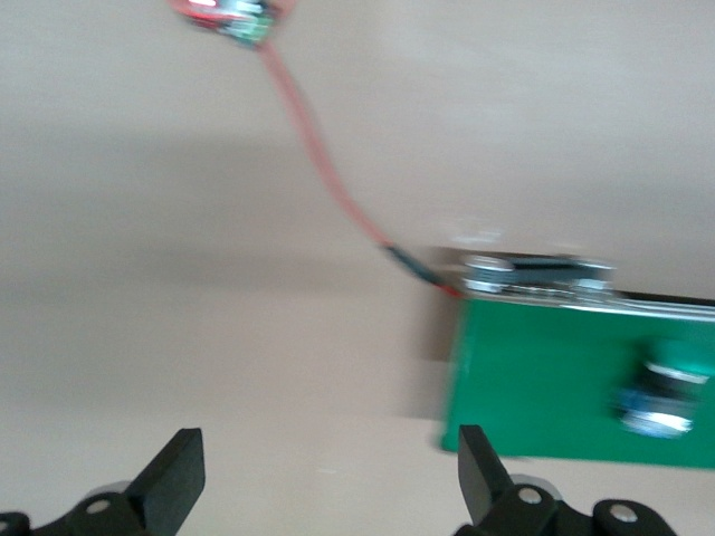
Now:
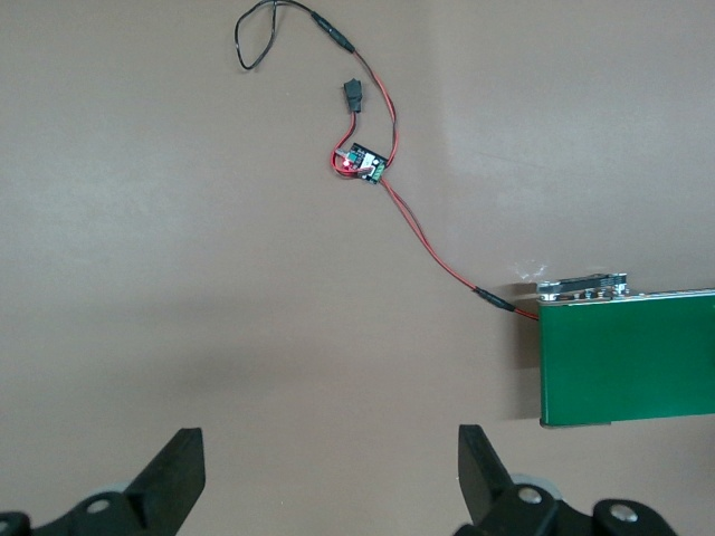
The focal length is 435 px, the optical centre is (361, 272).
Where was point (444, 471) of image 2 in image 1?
[309, 460]
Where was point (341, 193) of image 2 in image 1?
[196, 56]
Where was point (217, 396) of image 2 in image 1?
[4, 331]
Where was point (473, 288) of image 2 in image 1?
[385, 243]
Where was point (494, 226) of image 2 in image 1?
[432, 155]
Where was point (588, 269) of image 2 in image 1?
[554, 245]
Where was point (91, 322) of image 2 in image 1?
out of view
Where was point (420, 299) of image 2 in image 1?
[305, 246]
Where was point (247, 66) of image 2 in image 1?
out of view
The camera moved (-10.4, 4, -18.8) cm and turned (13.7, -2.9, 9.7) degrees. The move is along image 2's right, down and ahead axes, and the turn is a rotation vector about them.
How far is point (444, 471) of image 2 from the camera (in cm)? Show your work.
Match in image 1: (309, 460)
Lens distortion: small
With the camera's turn undone = (309, 460) rotated by (-13.7, 2.9, -9.7) degrees = (372, 605)
Shift in y = 605 - 471 = 134 px
Pixels from centre = 605 - 272 = 333 px
Depth = (focal length · move down - pixels from centre · move ahead) / shift = (435 · 4 - 333 · (-18.8)) / 134 = (1740 - (-6260.4)) / 134 = 8000.4 / 134 = 59.7 cm
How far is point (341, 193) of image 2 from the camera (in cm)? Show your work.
Match in image 1: (196, 56)
Lens distortion: small
With the camera's turn undone = (196, 56) rotated by (-13.7, 2.9, -9.7) degrees = (210, 201)
Shift in x = 210 - 341 = -131 px
Pixels from centre = 210 - 361 = -151 px
Depth = (focal length · move right - pixels from centre · move ahead) / shift = (435 · (-10.4) - (-151) · (-18.8)) / (-131) = (-4524 - 2838.8) / (-131) = -7362.8 / (-131) = 56.2 cm
